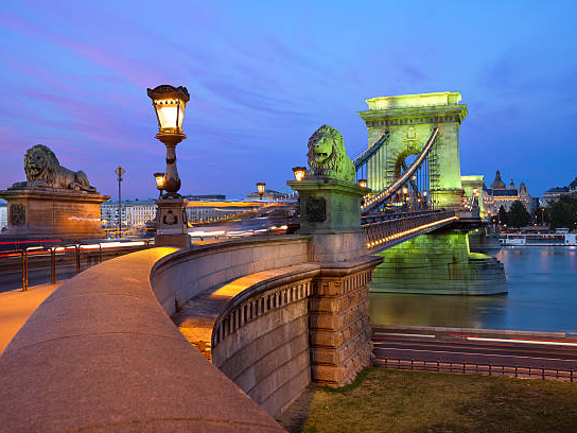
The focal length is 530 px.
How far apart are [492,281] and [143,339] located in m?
46.0

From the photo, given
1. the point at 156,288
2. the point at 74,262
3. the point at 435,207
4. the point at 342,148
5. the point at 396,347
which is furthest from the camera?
the point at 435,207

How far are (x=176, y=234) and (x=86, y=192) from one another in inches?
378

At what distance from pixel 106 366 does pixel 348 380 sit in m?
13.3

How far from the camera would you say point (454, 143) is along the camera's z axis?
175 ft

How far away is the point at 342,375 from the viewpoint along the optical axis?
13.7m

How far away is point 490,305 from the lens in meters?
39.1

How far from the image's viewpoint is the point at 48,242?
47.4ft

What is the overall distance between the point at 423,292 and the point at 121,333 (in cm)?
4398

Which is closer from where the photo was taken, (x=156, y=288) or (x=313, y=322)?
(x=156, y=288)

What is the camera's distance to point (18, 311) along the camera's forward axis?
626 cm

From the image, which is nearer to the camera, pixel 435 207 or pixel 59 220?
pixel 59 220

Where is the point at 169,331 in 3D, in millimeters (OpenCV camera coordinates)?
(-516, 498, 2296)

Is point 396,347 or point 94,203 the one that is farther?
point 396,347

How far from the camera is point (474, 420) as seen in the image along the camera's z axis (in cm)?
1506

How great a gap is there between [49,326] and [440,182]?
182 feet

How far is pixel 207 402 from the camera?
1.45 meters

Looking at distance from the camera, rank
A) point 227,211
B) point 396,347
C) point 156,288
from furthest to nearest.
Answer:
1. point 227,211
2. point 396,347
3. point 156,288

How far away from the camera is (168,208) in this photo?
27.7ft

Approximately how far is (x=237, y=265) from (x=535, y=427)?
10274 millimetres

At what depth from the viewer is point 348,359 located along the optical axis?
14.4 meters

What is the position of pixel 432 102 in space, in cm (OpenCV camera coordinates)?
(1474, -1169, 5503)

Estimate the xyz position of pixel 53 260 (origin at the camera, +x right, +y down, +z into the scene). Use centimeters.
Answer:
(-410, 77, 921)
